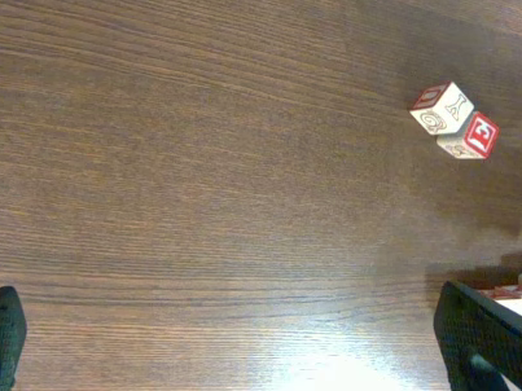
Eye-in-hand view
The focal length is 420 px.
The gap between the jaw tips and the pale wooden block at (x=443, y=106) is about 0.30 m.
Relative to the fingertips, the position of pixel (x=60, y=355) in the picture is lower.
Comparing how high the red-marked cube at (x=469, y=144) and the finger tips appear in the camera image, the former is higher.
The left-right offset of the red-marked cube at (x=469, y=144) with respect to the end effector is 0.19 m to the right.
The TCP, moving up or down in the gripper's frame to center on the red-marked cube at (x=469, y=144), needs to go 0.07 m down.
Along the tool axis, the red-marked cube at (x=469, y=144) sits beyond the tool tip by 0.24 m.
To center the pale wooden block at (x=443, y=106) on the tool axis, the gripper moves 0.17 m to the right and 0.04 m down.
